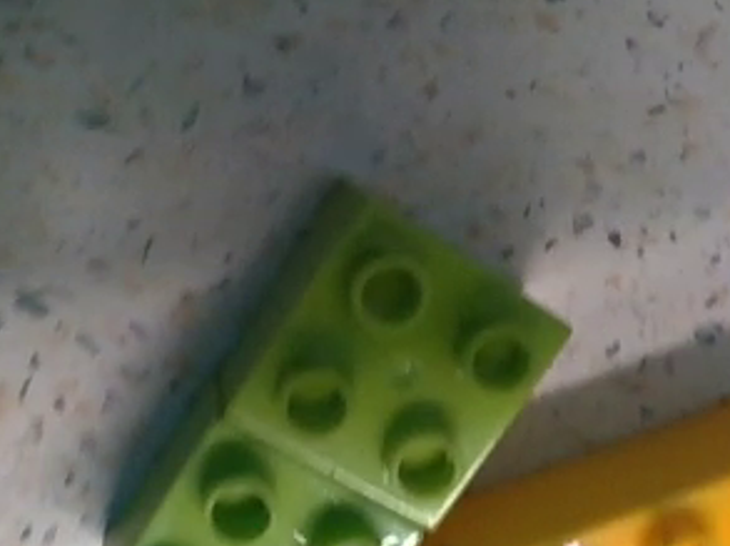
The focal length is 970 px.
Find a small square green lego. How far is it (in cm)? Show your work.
Position in the image: (389, 360)
Edges: (273, 290), (502, 430)
Size in the image = √((502 − 273)² + (430 − 290)²) = 268 px
True size ≈ 3.4 cm
Distance = focal length × true size ÷ size in the image = 970 × 3.4 ÷ 268 = 12.3 cm
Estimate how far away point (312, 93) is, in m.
0.130
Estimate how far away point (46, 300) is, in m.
0.132
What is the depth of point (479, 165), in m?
0.134
